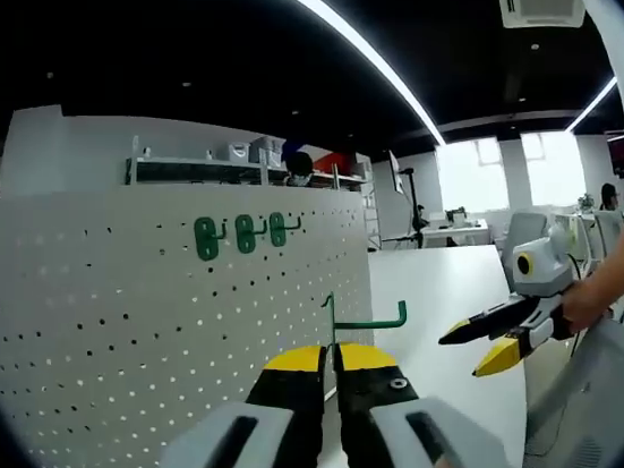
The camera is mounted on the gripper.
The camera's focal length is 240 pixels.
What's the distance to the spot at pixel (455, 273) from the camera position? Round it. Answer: about 100 centimeters
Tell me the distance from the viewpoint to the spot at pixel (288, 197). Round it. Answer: about 33 centimeters
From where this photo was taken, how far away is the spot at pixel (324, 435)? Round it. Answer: about 27 centimeters
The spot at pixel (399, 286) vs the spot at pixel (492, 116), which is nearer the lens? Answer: the spot at pixel (399, 286)
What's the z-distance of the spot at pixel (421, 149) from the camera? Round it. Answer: about 538 centimeters
